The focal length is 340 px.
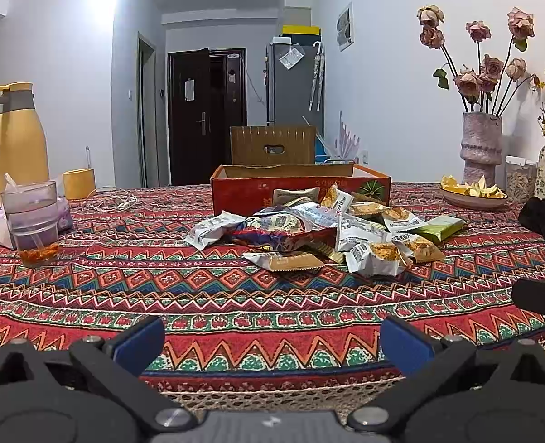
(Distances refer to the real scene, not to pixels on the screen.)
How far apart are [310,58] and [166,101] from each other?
241.1 centimetres

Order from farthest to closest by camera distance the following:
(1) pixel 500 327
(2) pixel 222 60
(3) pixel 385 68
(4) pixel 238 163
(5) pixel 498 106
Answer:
(2) pixel 222 60
(3) pixel 385 68
(4) pixel 238 163
(5) pixel 498 106
(1) pixel 500 327

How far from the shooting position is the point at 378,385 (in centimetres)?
20.2

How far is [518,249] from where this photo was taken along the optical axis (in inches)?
16.43

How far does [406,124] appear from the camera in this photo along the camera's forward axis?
5.197 feet

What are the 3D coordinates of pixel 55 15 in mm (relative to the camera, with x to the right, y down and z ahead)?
(-2051, -1993, 2283)

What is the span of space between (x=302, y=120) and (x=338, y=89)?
24.57 inches

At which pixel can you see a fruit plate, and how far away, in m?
(473, 195), 0.655 m

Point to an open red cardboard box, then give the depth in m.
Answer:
(298,184), 0.584 m

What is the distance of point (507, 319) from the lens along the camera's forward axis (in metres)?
0.247

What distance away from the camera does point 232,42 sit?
176.54 inches

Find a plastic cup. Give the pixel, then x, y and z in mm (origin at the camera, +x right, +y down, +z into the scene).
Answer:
[34,222], at (-315, -3, 369)

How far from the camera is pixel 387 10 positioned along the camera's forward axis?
5.178ft

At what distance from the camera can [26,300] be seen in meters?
0.283

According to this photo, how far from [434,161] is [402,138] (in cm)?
34.9

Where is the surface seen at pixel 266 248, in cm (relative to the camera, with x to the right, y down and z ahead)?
(-0.8, 3.4, 42.9)

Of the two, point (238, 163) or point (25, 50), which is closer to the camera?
point (238, 163)

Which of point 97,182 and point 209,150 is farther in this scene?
point 209,150

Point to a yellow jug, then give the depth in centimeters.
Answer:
(18, 142), 53.6 centimeters

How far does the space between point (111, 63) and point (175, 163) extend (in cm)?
227.3

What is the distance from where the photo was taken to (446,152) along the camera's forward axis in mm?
1251
